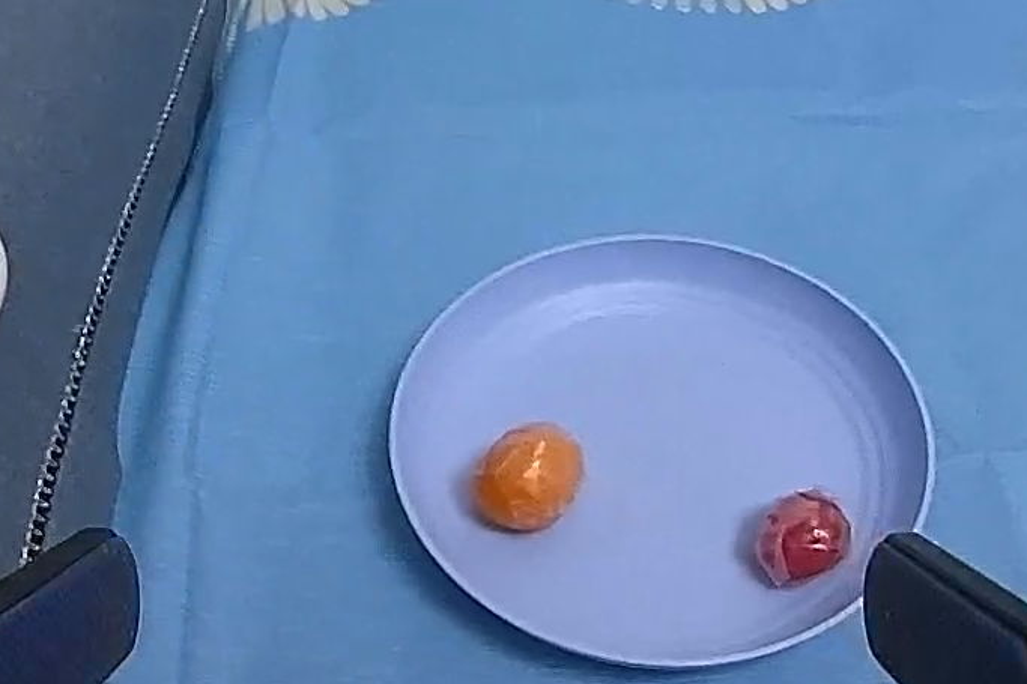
### A snug case is made for the plate located at (711, 382) and another for the orange fruit located at (528, 477). Which case should the gripper reach for to store the orange fruit located at (528, 477), the smaller box or the bigger box?
the smaller box

### If the plate located at (711, 382) and the orange fruit located at (528, 477) were each laid flat in a case, which would need the longer case, the plate located at (711, 382) or the orange fruit located at (528, 477)?
the plate

